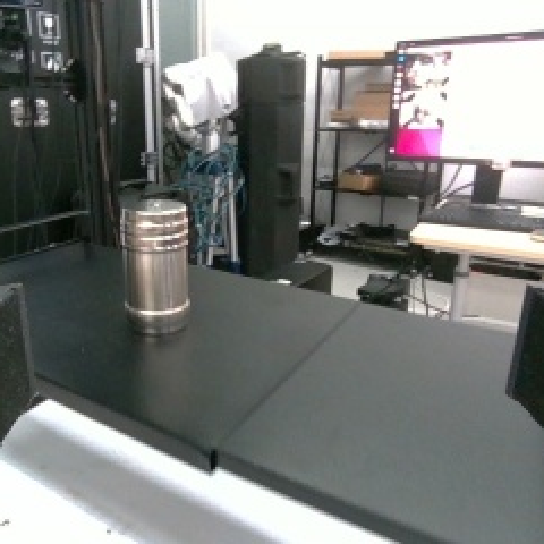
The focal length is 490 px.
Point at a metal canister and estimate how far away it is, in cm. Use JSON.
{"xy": [155, 268], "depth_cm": 29.8}
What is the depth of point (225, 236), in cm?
257.4
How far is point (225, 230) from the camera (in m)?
2.563
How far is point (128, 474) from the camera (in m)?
0.400
